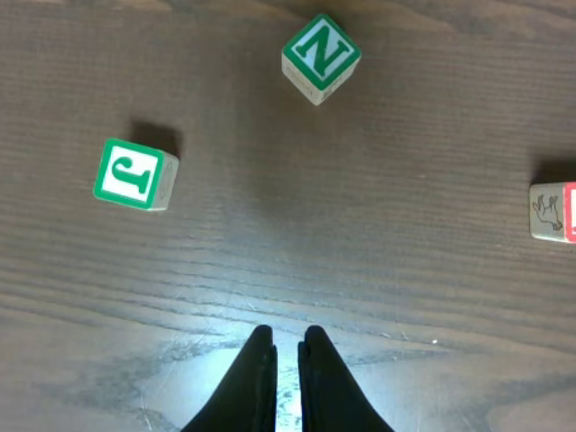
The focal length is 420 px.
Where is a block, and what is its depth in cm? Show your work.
Position in the image: (320, 55)
Edges: (293, 83), (345, 35)
Size in the image = sqrt((345 - 293)^2 + (83 - 35)^2) = 71 px
True size ≈ 3.5 cm
Depth = focal length * true size / size in the image = 420 * 3.5 / 71 = 20.7 cm
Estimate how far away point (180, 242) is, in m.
0.233
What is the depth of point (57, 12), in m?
0.232
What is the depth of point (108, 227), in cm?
23.2
